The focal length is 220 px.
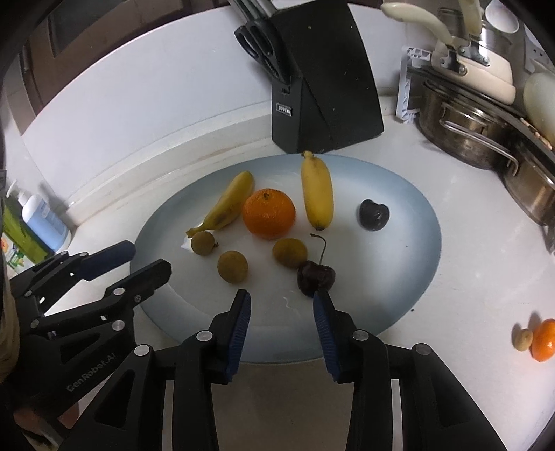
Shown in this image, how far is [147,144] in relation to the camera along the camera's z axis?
0.298m

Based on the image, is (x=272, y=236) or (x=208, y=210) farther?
(x=208, y=210)

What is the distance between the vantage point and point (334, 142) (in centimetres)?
28.8

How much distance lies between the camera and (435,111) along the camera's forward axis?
0.254 meters

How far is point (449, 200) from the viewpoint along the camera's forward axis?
0.688 ft

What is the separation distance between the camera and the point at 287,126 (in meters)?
0.273

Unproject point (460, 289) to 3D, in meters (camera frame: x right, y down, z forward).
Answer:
(0.169, 0.056, 0.139)

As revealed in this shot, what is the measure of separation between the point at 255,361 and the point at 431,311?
14.5cm

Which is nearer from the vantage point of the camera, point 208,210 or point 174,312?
point 174,312

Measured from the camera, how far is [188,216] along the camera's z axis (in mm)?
240

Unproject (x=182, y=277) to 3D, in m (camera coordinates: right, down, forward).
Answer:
(-0.092, 0.049, 0.189)

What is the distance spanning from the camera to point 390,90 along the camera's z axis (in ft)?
1.153

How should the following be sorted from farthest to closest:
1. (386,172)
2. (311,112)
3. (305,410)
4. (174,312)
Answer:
(311,112)
(386,172)
(174,312)
(305,410)

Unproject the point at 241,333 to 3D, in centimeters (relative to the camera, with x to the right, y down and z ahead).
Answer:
(-1.7, 4.9, 8.9)

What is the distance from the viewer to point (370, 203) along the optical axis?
0.185m

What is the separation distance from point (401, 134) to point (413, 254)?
0.901 feet

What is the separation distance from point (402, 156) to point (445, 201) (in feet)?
0.337

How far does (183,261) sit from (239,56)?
11.72 inches

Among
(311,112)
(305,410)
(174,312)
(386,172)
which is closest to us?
(305,410)

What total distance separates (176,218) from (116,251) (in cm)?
10.3

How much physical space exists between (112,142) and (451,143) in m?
0.570

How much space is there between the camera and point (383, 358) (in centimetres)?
5.8

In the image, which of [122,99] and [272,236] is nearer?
[272,236]
